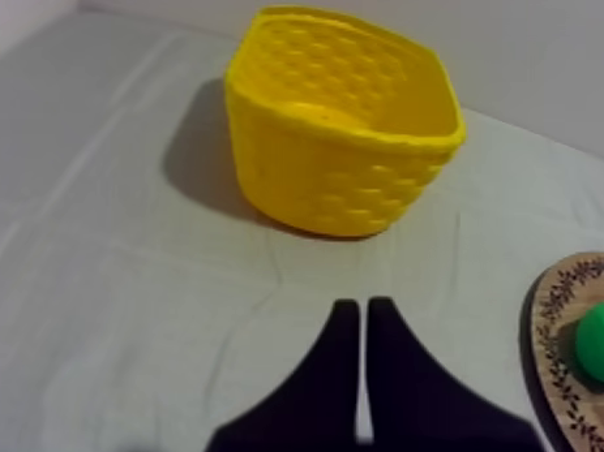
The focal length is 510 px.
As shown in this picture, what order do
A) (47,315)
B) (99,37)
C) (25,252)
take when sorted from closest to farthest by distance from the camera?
(47,315) < (25,252) < (99,37)

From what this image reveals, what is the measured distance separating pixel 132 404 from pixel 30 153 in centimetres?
28.1

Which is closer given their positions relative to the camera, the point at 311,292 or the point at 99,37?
the point at 311,292

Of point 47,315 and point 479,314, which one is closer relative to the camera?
point 47,315

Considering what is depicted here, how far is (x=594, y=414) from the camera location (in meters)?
0.328

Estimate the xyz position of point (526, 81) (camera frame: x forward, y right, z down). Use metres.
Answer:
(0.675, 0.329, -0.217)

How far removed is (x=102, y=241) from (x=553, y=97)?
2.136 feet

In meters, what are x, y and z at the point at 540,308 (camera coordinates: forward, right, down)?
(0.400, 0.206, 0.072)

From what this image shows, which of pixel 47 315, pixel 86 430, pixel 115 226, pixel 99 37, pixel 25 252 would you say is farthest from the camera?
pixel 99 37

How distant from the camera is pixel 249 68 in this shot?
45.7 centimetres

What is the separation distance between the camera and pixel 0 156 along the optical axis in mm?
421

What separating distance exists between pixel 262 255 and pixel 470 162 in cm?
32.7

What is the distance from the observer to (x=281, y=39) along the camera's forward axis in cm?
50.2

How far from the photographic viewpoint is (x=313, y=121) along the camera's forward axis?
0.343 meters

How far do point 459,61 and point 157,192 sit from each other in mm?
473

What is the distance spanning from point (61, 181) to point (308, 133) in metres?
0.235

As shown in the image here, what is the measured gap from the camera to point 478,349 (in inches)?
14.61

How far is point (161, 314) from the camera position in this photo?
34.1 centimetres

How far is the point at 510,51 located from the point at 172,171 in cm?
50.0

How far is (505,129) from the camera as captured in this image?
27.92 inches

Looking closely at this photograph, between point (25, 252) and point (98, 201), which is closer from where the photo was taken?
point (25, 252)

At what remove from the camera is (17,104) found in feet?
1.585

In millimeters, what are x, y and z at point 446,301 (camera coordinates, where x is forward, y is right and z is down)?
(407, 120, 64)
